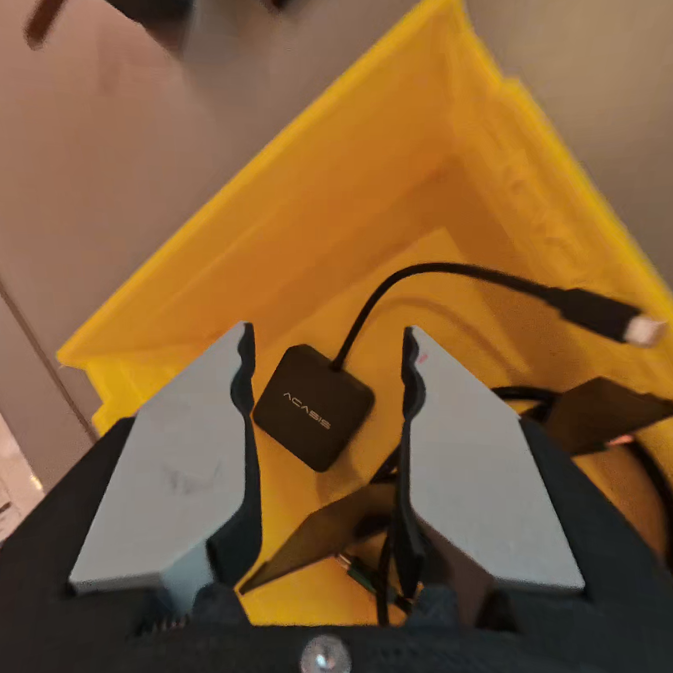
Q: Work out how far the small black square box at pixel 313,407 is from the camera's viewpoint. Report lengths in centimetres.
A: 25.2 cm.
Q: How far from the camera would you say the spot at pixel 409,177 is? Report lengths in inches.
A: Approximately 8.7 in.
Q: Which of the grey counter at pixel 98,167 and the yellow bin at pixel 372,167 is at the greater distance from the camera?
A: The grey counter is more distant.
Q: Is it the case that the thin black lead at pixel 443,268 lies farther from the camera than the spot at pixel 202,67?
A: Nope
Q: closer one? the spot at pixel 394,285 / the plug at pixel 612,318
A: The plug at pixel 612,318 is closer to the camera.
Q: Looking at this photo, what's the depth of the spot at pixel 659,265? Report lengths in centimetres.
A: It's about 20.2 cm away.
